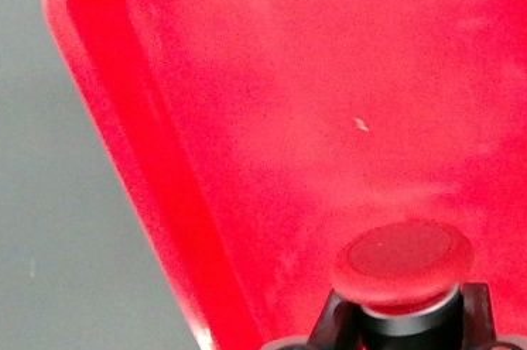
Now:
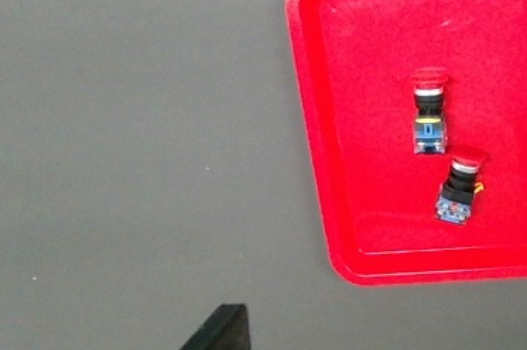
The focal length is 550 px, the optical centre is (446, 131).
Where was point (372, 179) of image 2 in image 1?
[280, 286]
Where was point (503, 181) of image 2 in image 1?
[497, 284]
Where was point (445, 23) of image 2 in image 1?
[358, 21]
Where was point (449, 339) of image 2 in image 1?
out of view
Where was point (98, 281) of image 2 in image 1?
out of view
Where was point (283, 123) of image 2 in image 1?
[121, 206]
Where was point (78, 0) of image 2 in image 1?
out of view
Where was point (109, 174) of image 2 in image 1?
out of view
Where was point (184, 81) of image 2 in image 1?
out of view
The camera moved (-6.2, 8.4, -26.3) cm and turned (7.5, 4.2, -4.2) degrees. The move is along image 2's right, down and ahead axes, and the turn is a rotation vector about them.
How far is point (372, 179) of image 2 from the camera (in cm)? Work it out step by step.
Same point in image 1: (280, 286)
Lens distortion: small
Without the rotation = (280, 286) rotated by (-7.5, -4.2, 4.2) degrees = (211, 357)
Disparity in y = 357 - 179 = 178 px
Pixels from centre = 357 - 131 = 226 px
Depth = (focal length * move down - pixels from centre * move ahead) / disparity = (550 * 8.4 - 226 * (-26.3)) / 178 = (4620 - (-5943.8)) / 178 = 10563.8 / 178 = 59.3 cm
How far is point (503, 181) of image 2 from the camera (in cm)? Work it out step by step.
Same point in image 1: (497, 284)
Lens distortion: small
Without the rotation = (497, 284) rotated by (-7.5, -4.2, 4.2) degrees = (443, 366)
Disparity in y = 366 - 181 = 185 px
Pixels from centre = 366 - 131 = 235 px
Depth = (focal length * move down - pixels from centre * move ahead) / disparity = (550 * 8.4 - 235 * (-26.3)) / 185 = (4620 - (-6180.5)) / 185 = 10800.5 / 185 = 58.4 cm
